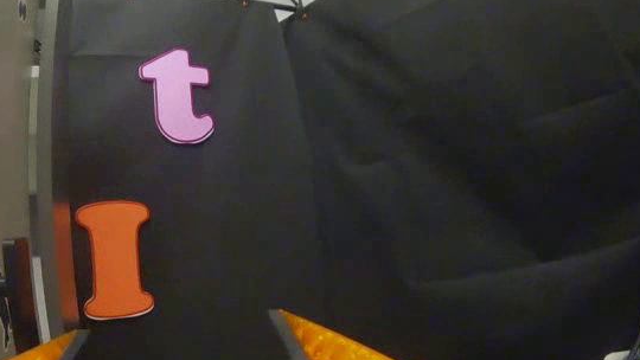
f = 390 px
Is the point at (x=343, y=135) or the point at (x=168, y=66) the nearer one? The point at (x=168, y=66).
Compute the depth of the point at (x=164, y=178) in camera coordinates. 80.7cm.
How far does the camera sit from the point at (x=225, y=240)? 87.3cm.
Give the depth of the point at (x=336, y=257) relative to the camera. 99.4cm.
Depth reading at the point at (x=389, y=19)? 89.6cm.
Checking: how far is the point at (x=464, y=101) from my camera right now? 78.9cm.
